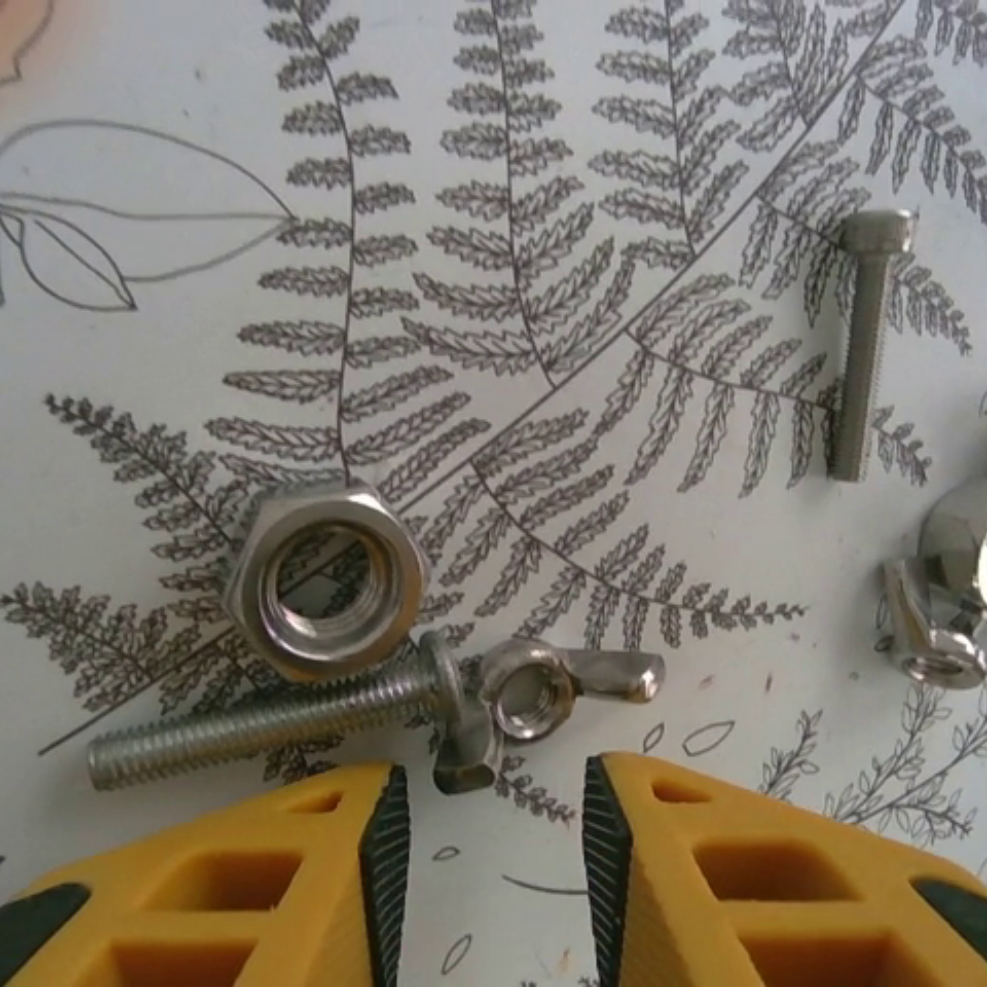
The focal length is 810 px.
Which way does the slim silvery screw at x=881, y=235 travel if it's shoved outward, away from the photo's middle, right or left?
right
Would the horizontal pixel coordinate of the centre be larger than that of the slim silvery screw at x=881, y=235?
no
